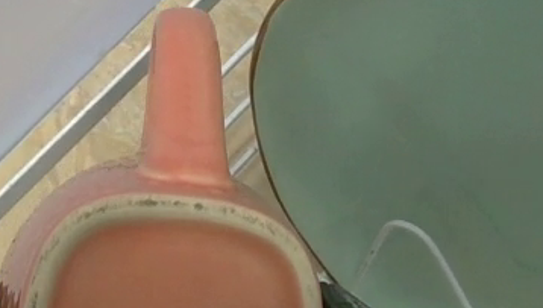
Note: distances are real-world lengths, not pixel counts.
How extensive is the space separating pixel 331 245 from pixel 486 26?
12.4 cm

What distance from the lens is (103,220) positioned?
10.3 cm

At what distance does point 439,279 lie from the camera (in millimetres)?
230

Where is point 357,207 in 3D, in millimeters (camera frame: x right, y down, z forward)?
(28, 18, 235)

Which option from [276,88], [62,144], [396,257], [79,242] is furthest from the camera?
[62,144]

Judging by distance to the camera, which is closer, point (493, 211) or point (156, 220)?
point (156, 220)

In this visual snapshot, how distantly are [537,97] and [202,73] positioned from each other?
0.274 feet

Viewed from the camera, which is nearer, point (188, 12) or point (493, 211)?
point (188, 12)

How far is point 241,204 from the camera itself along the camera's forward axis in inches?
4.38

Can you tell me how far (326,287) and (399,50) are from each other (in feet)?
0.23

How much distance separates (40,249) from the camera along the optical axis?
10.4cm

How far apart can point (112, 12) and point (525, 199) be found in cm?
25.4

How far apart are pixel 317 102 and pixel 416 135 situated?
0.03 meters

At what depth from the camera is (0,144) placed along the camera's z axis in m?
0.34

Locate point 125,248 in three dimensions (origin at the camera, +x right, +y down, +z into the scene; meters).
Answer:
(-0.024, 0.015, 0.104)

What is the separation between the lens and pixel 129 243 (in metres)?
0.10

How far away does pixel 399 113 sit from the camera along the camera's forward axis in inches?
7.64

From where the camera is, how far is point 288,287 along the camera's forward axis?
0.11 meters

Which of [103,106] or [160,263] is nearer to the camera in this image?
[160,263]

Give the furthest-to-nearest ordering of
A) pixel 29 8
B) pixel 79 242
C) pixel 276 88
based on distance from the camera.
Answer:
1. pixel 29 8
2. pixel 276 88
3. pixel 79 242

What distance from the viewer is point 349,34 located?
18.3cm

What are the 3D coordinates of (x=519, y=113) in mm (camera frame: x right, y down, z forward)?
(59, -10, 171)

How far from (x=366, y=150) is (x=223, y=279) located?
0.11 meters
